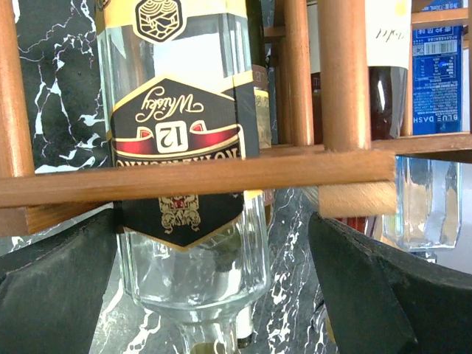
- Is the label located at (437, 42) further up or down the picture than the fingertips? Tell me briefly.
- The label located at (437, 42) is further up in the picture.
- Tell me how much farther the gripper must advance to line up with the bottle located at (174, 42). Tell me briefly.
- The bottle located at (174, 42): 35 millimetres.
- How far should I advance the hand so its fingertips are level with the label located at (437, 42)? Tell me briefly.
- Approx. 218 millimetres.
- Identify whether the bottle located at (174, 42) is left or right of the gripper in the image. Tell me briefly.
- It's left for the bottle located at (174, 42).
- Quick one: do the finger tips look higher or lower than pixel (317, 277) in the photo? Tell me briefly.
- The finger tips are higher in the photo.
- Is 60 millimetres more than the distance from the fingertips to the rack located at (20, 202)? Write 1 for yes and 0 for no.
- 0
